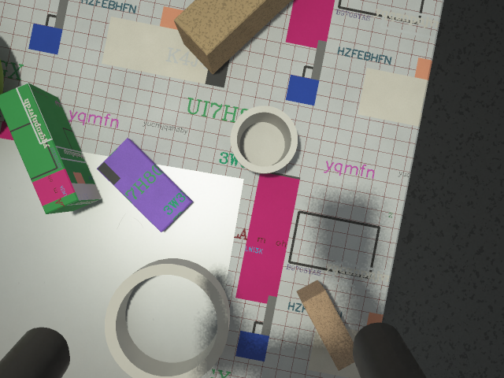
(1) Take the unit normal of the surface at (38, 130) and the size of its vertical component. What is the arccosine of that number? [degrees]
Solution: 0°.
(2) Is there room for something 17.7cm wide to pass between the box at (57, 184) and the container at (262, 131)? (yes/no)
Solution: No.
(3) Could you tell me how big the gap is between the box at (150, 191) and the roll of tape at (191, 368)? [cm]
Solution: 2.2cm.
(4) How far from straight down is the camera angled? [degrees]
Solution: 1°.
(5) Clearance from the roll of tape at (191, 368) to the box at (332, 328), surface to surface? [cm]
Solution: 5.6cm.
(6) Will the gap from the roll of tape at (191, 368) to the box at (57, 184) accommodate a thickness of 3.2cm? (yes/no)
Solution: Yes.
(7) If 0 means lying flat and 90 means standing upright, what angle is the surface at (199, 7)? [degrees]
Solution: 0°.
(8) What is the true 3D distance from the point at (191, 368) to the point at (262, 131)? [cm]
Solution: 19.0cm.
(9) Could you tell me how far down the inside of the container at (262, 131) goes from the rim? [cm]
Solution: 3.2cm.
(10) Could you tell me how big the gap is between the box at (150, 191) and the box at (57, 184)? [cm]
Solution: 0.9cm.
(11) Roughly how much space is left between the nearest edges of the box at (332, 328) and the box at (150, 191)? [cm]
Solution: 11.1cm.
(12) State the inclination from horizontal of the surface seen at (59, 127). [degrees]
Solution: 90°.
